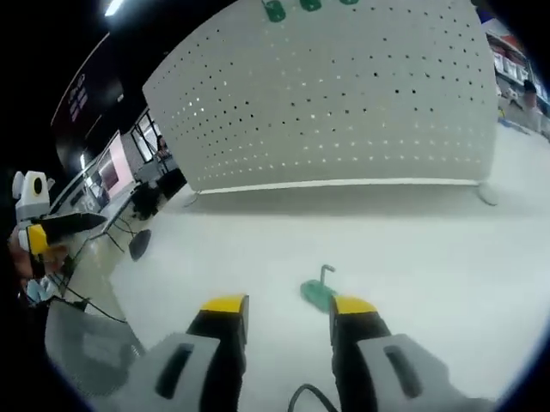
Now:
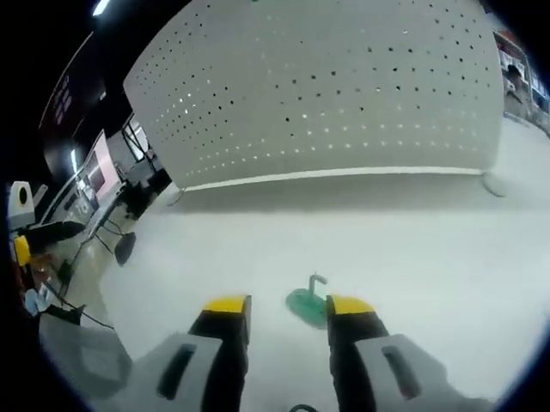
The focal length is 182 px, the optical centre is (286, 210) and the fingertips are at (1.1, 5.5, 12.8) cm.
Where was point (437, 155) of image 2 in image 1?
[435, 167]
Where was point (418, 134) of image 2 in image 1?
[417, 149]
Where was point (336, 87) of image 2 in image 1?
[345, 107]
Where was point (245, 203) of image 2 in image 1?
[258, 207]
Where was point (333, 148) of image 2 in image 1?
[341, 160]
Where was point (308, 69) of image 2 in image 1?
[320, 85]
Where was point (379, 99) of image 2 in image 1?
[382, 116]
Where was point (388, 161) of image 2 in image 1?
[390, 173]
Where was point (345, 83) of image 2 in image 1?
[353, 103]
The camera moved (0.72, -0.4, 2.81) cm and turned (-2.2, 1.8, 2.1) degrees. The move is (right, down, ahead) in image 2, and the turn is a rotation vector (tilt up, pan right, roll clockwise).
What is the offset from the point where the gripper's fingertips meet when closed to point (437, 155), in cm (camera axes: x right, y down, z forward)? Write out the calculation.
In image 1: (435, 167)
Lens distortion: too large to triangulate
Depth by eye ≈ 18.5 cm
Right of the camera ≈ 21.7 cm
Down from the camera ≈ -7.9 cm
Offset = (right, down, depth) − fingertips = (21.7, -7.9, 18.5) − (1.1, 5.5, 12.8) = (20.6, -13.4, 5.7) cm
Would the fingertips close on that exact spot? no
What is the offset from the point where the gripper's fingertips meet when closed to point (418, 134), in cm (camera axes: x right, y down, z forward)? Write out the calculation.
In image 1: (417, 149)
Lens distortion: too large to triangulate
Depth by eye ≈ 18.0 cm
Right of the camera ≈ 17.5 cm
Down from the camera ≈ -10.2 cm
Offset = (right, down, depth) − fingertips = (17.5, -10.2, 18.0) − (1.1, 5.5, 12.8) = (16.4, -15.7, 5.2) cm
Would the fingertips close on that exact spot? no
